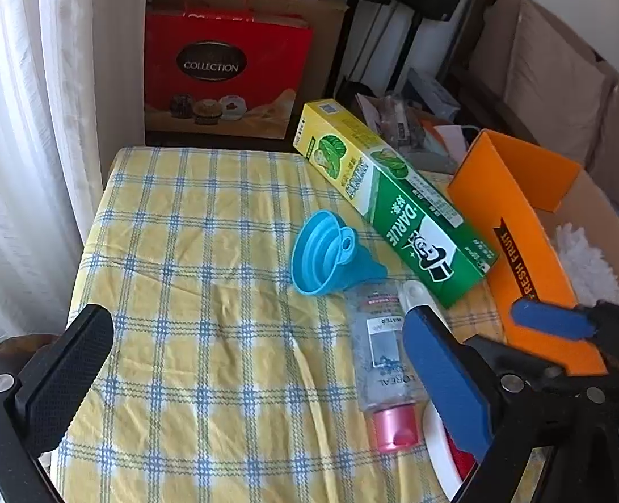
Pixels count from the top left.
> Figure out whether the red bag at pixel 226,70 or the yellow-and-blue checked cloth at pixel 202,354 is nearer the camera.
the yellow-and-blue checked cloth
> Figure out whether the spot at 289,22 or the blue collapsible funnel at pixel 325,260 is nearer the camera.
the blue collapsible funnel at pixel 325,260
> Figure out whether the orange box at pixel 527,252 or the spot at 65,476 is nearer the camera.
the spot at 65,476
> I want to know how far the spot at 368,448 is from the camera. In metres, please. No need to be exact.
approximately 0.21 metres
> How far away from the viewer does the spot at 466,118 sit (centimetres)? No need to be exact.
approximately 90 centimetres
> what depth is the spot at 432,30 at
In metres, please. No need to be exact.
approximately 0.96 metres
